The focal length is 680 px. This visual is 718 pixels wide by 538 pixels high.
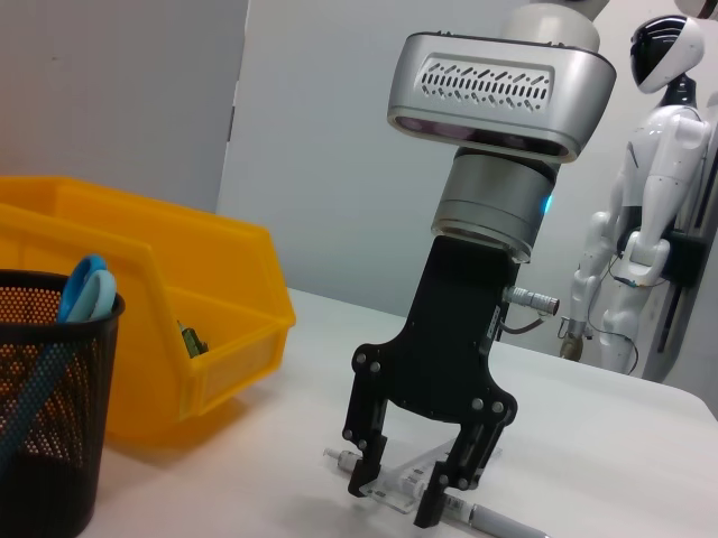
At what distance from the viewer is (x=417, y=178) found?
870 mm

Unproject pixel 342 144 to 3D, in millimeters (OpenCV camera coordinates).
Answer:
(-11, -162, 863)

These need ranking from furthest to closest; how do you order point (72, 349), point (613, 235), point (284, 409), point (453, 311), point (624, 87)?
point (624, 87)
point (613, 235)
point (284, 409)
point (453, 311)
point (72, 349)

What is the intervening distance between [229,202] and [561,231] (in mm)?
1957

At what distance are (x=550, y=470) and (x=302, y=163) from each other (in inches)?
20.51

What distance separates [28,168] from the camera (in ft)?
1.788

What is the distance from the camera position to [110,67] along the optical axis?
614 mm

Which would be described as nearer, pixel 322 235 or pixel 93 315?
pixel 93 315

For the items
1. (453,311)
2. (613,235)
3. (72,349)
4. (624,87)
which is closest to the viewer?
(72,349)

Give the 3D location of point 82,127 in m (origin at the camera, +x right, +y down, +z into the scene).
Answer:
(-0.233, -0.125, 0.596)

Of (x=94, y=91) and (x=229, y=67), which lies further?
(x=229, y=67)

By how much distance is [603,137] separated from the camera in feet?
8.244

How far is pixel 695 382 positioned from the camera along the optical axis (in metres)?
1.935

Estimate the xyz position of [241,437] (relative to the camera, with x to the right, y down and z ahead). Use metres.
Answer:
(-0.069, 0.105, 0.433)

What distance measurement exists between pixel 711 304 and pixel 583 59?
6.080 feet

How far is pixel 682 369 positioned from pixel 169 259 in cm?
179.5

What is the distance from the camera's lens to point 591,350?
94.20 inches

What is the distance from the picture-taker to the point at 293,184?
876mm

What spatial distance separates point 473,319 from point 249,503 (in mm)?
154

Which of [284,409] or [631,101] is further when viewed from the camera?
[631,101]

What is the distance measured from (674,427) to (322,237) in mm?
463

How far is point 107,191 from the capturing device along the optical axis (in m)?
0.527

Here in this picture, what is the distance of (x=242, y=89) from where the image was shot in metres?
0.855
